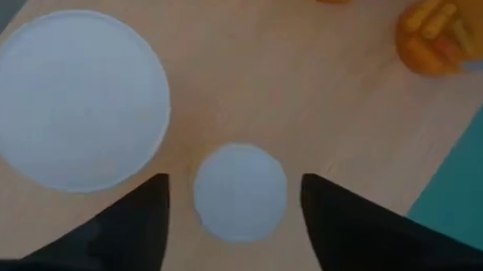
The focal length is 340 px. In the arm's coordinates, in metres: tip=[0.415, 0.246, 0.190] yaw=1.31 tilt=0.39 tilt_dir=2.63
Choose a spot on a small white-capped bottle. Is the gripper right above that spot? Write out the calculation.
Small white-capped bottle: at (240, 192)
Going straight down, the gripper lands at: (236, 190)
Offset right in the image ≈ -0.003 m
Offset up in the image ≈ 0.002 m
Image right, in the arm's axes = (cos(yaw), sin(yaw)) = (cos(1.31), sin(1.31)) = (0.258, 0.966)
Image up, in the arm's axes = (-sin(yaw), cos(yaw)) = (-0.966, 0.258)
Move = offset right × image right + offset up × image up = -0.003 × (0.258, 0.966) + 0.002 × (-0.966, 0.258) = (-0.003, -0.002) m
New position = tip + move = (0.415, 0.246) + (-0.003, -0.002) = (0.412, 0.244) m
Length of the move = √((-0.003)² + (-0.002)²) = 0.004 m
Lined up (within 0.02 m)? 0.004 < 0.02, so yes
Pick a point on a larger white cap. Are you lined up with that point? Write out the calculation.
Larger white cap: at (76, 99)
Going straight down, the gripper lands at: (236, 190)
Offset right in the image ≈ -0.043 m
Offset up in the image ≈ 0.025 m
Image right, in the arm's axes = (cos(yaw), sin(yaw)) = (cos(1.31), sin(1.31)) = (0.258, 0.966)
Image up, in the arm's axes = (-sin(yaw), cos(yaw)) = (-0.966, 0.258)
Move = offset right × image right + offset up × image up = -0.043 × (0.258, 0.966) + 0.025 × (-0.966, 0.258) = (-0.035, -0.035) m
New position = tip + move = (0.415, 0.246) + (-0.035, -0.035) = (0.380, 0.211) m
Length of the move = √((-0.035)² + (-0.035)²) = 0.049 m
Lined up (within 0.02 m)? 0.049 ≥ 0.02, so no
